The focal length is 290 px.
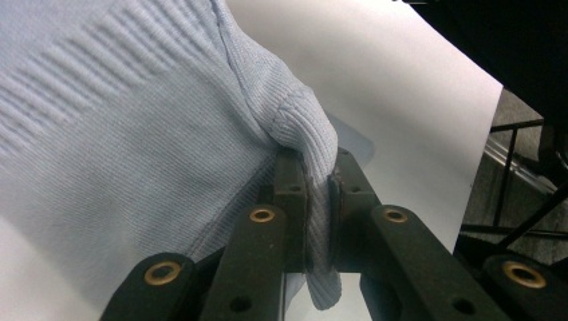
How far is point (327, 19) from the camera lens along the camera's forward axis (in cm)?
27.7

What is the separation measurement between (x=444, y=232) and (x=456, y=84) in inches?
5.87

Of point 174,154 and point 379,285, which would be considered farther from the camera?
point 174,154

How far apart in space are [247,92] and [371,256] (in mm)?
63

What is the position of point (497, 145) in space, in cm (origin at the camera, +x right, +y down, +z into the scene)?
(77.9, -5.7, 105.3)

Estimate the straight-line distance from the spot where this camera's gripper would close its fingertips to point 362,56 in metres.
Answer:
0.190

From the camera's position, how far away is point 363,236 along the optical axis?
0.252 ft

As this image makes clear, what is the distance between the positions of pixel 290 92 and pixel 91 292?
133mm

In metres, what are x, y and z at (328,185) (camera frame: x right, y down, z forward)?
(0.014, 0.008, 0.094)

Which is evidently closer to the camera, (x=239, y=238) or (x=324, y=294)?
(x=239, y=238)

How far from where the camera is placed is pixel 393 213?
7.2 centimetres

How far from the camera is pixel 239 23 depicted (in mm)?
251

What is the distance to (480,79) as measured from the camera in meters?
0.281

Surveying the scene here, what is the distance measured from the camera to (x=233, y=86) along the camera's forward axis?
0.323 feet

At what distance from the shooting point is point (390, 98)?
246 mm

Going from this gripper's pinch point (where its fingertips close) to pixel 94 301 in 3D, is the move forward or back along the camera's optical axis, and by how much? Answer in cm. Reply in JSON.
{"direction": "forward", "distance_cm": 2.4}

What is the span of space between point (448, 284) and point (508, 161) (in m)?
1.205

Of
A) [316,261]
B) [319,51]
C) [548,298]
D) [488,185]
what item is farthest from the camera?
[488,185]

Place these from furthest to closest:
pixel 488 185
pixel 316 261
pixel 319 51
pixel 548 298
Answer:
1. pixel 488 185
2. pixel 319 51
3. pixel 316 261
4. pixel 548 298

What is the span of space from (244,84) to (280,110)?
1.5 centimetres

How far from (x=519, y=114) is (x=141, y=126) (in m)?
1.340

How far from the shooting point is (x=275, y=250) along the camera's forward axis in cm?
6.0

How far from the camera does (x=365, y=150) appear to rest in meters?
0.215

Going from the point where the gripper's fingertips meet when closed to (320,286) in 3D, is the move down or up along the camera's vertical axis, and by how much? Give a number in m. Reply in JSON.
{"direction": "down", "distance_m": 0.033}

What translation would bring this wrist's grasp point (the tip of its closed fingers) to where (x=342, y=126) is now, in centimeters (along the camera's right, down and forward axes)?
(3.4, -3.4, 10.7)

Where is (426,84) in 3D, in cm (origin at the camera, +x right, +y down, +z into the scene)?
(12.9, -6.9, 26.2)

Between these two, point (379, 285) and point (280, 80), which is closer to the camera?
point (379, 285)
